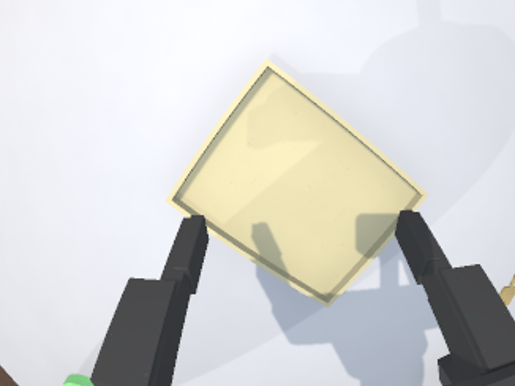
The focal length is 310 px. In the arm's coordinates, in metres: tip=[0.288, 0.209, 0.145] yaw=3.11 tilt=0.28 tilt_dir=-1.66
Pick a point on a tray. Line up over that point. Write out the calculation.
Tray: at (296, 187)
Spot straight below the gripper: (293, 183)
Gap right in the image: about 0.002 m
Gap up in the image: about -0.003 m
Image right, in the arm's axes = (cos(yaw), sin(yaw)) = (cos(3.11), sin(3.11)) = (-1.000, 0.032)
Image up, in the arm's axes = (-sin(yaw), cos(yaw)) = (-0.032, -1.000)
Move = gap right * image right + gap up * image up = 0.002 * (-1.000, 0.032) + (-0.003) * (-0.032, -1.000) = (-0.002, 0.003) m
Goal = tip + move = (0.288, 0.209) + (-0.002, 0.003) = (0.286, 0.212) m
Length of the move = sqrt((-0.002)^2 + 0.003^2) = 0.004 m
Lined up to begin with (within 0.02 m)? 0.004 < 0.02, so yes
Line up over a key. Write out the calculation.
Key: at (509, 290)
Spot straight below the gripper: (293, 183)
Gap right in the image: about 0.231 m
Gap up in the image: about -0.125 m
Image right, in the arm's axes = (cos(yaw), sin(yaw)) = (cos(3.11), sin(3.11)) = (-1.000, 0.032)
Image up, in the arm's axes = (-sin(yaw), cos(yaw)) = (-0.032, -1.000)
Move = gap right * image right + gap up * image up = 0.231 * (-1.000, 0.032) + (-0.125) * (-0.032, -1.000) = (-0.227, 0.132) m
Goal = tip + move = (0.288, 0.209) + (-0.227, 0.132) = (0.061, 0.341) m
Length of the move = sqrt((-0.227)^2 + 0.132^2) = 0.263 m
Lined up to begin with (within 0.02 m)? 0.263 >= 0.02, so no
